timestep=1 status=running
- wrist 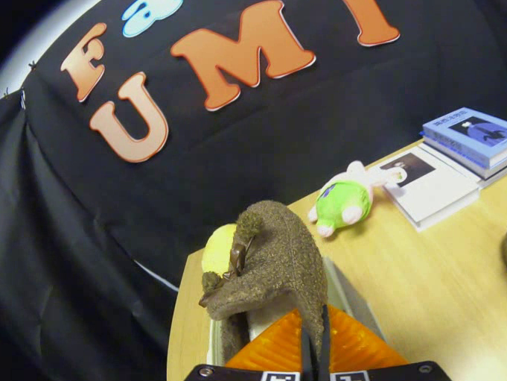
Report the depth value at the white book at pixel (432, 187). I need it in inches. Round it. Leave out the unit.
16

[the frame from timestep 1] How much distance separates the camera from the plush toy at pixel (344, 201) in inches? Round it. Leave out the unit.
17

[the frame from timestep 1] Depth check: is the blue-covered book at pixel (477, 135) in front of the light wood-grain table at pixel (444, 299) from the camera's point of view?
no

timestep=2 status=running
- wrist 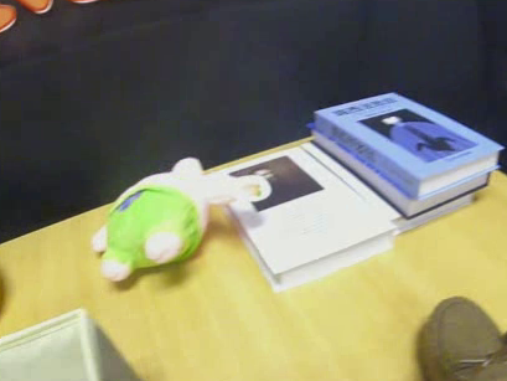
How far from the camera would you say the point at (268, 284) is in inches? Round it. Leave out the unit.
18

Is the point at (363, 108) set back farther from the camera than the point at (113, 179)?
no

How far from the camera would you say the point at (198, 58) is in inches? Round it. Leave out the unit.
28

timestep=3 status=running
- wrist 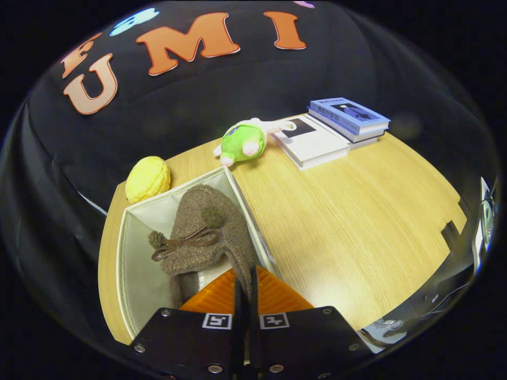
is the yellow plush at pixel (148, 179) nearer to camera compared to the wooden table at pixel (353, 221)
no

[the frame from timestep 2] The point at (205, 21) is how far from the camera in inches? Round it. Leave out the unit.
27

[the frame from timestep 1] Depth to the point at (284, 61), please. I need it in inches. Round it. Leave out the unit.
24

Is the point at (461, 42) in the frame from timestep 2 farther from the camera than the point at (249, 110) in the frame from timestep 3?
yes

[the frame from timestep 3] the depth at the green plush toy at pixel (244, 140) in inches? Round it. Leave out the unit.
16

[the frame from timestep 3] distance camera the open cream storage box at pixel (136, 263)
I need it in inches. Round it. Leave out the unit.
7

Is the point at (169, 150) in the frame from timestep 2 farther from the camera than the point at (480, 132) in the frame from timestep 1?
yes

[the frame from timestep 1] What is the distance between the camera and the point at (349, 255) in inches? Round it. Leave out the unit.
17

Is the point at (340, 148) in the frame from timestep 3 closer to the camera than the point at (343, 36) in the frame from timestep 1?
yes

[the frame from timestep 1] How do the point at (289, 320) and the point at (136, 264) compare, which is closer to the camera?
point at (289, 320)

